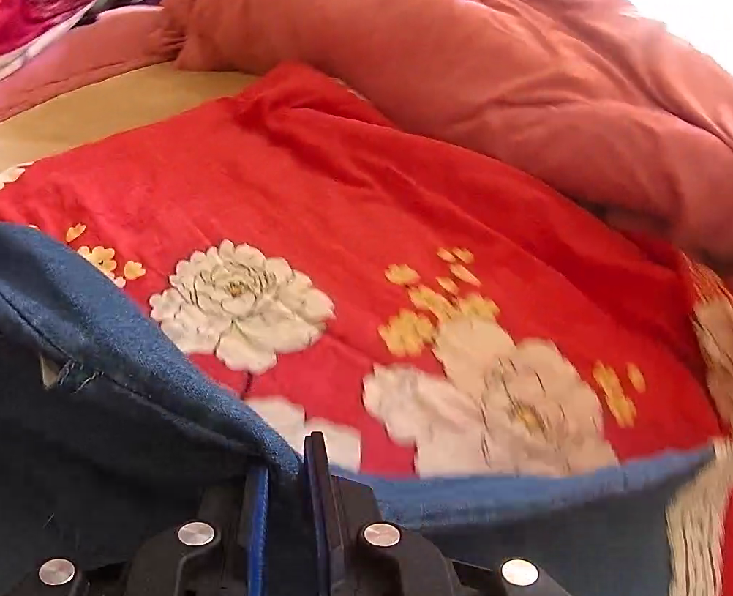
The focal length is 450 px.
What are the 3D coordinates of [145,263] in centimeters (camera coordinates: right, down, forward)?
(-15.2, -2.6, 28.6)

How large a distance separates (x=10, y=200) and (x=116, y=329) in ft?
1.054

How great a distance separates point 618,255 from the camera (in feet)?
1.229

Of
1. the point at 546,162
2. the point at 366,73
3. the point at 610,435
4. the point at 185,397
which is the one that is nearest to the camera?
the point at 185,397

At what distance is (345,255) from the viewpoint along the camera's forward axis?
13.45 inches

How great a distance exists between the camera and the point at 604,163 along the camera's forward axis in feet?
1.249

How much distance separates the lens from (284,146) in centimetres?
45.1

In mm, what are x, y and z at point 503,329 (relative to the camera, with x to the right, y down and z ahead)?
(100, 21, 315)

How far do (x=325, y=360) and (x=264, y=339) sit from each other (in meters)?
0.038

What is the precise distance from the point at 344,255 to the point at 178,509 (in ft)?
0.788

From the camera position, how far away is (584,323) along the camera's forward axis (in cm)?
34.4

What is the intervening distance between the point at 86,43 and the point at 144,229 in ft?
2.027

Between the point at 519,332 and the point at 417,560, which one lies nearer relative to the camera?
the point at 417,560

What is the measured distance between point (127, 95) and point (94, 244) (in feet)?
1.367

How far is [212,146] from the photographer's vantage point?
42.7cm

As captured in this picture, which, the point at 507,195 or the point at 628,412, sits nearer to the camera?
the point at 628,412

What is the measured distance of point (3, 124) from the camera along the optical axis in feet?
1.497

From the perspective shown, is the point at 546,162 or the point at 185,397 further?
the point at 546,162

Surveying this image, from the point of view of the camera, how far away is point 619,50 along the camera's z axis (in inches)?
16.77

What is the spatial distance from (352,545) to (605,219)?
17.63 inches

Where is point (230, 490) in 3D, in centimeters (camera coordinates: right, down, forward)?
(-2.9, 4.3, 8.9)

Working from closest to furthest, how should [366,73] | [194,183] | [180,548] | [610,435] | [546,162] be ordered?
[180,548]
[610,435]
[194,183]
[546,162]
[366,73]

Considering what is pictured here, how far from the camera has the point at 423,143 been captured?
0.433 meters
